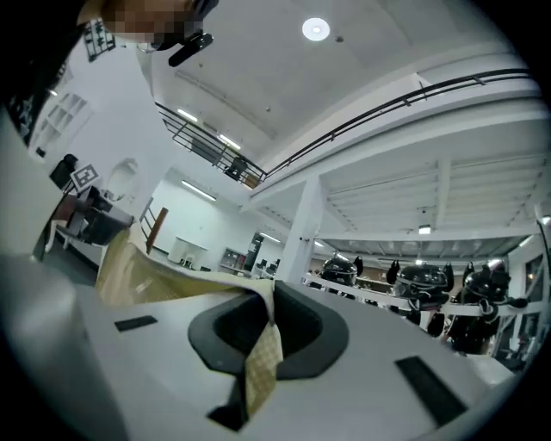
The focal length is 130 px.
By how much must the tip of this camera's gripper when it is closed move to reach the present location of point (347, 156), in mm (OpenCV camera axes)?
(832, -770, 1209)

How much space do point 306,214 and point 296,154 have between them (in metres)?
2.166

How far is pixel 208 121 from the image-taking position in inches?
194.31

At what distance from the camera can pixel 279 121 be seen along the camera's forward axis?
13.147ft

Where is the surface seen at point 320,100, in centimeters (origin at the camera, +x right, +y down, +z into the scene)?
(124.0, -328.1, 277.9)

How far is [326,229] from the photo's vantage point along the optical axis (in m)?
3.724

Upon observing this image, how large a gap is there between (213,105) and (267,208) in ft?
16.416

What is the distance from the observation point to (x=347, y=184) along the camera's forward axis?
189.4 cm

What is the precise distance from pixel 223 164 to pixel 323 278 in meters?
3.724

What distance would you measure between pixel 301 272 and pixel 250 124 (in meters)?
5.709

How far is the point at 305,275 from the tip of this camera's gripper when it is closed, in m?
1.246

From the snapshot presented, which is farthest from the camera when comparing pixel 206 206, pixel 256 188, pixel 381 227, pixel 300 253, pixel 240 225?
pixel 240 225

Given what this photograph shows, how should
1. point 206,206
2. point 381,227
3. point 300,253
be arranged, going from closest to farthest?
point 300,253 → point 381,227 → point 206,206

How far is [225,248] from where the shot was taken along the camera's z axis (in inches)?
169.98

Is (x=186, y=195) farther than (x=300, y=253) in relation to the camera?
Yes

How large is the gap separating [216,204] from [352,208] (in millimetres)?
4089

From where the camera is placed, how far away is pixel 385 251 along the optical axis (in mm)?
1113

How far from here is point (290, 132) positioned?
4.132 metres

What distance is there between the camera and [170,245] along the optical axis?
10.947 feet

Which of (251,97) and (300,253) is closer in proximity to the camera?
(300,253)

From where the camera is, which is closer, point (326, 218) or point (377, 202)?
point (377, 202)

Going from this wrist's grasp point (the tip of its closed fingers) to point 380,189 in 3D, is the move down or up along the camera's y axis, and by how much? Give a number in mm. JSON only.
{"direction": "up", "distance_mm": 485}

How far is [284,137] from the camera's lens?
4.386m

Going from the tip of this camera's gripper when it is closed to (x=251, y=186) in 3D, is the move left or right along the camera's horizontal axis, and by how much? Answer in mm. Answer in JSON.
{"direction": "left", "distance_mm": 761}

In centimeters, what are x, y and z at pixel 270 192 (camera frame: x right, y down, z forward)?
(-11.0, -52.9, 264.4)

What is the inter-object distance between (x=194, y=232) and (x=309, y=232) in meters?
3.862

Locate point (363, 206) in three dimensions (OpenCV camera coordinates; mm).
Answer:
(1640, -222, 2164)
